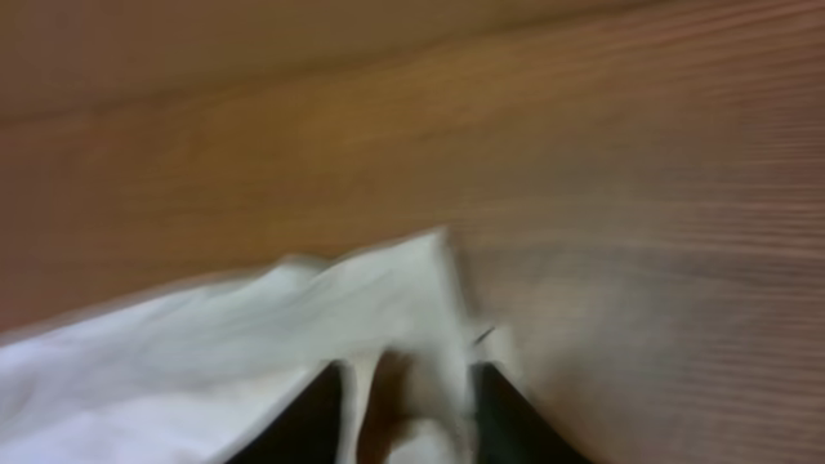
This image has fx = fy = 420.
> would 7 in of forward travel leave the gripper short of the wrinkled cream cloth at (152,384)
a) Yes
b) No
b
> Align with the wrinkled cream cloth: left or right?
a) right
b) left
b
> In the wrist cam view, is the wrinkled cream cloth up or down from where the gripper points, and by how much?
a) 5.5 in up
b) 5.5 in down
b
